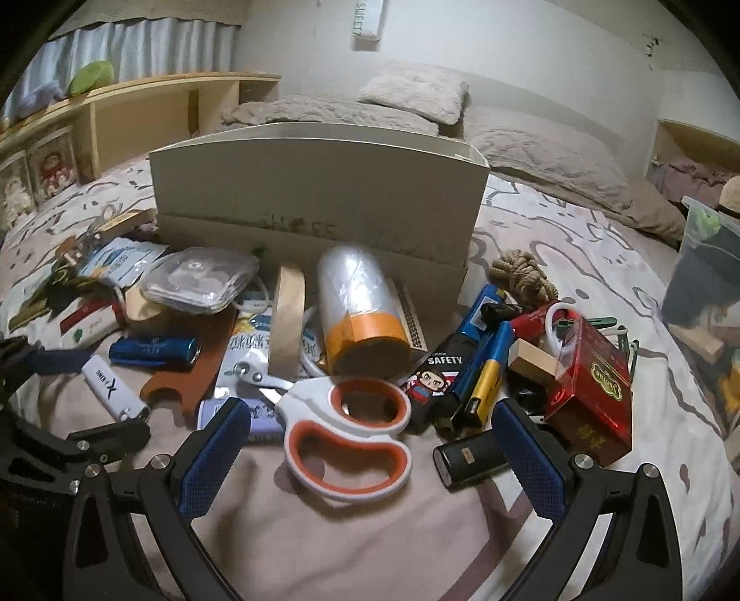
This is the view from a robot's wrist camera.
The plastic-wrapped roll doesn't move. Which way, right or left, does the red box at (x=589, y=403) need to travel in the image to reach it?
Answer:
left
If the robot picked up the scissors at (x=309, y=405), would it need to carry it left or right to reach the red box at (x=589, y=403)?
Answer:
right
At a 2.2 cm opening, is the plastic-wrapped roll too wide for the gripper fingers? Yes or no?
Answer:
yes
